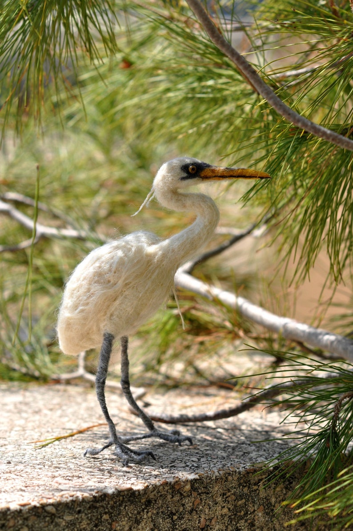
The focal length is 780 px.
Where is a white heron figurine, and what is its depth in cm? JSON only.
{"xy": [138, 286], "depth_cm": 59.8}
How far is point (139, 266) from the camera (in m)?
0.59
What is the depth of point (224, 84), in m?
0.73
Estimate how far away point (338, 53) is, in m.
0.58
